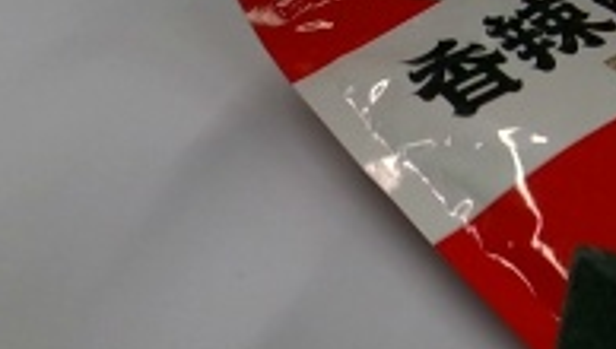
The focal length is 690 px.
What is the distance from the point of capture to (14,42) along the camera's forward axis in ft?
0.763

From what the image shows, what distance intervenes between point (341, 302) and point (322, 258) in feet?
0.044

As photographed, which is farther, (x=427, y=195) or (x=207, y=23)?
(x=207, y=23)

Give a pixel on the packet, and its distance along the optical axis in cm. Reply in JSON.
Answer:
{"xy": [595, 49], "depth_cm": 20.8}

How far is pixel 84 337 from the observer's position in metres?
0.166

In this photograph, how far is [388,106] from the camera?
19.6cm

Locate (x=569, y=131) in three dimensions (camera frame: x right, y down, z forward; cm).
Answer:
(6.5, -1.0, 18.9)

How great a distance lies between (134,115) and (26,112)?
3.6cm

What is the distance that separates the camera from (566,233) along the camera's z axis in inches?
6.79

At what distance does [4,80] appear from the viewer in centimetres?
22.1

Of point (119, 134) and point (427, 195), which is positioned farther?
point (119, 134)

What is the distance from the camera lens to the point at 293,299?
174 millimetres

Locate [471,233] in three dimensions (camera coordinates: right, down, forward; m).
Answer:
(0.039, 0.015, 0.176)

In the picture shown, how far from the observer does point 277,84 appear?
8.65 inches

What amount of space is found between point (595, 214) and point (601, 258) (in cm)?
8.6

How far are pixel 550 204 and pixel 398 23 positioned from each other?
6.9 cm

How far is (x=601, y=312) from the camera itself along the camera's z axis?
9.3 centimetres

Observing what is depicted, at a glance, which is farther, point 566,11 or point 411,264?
point 566,11
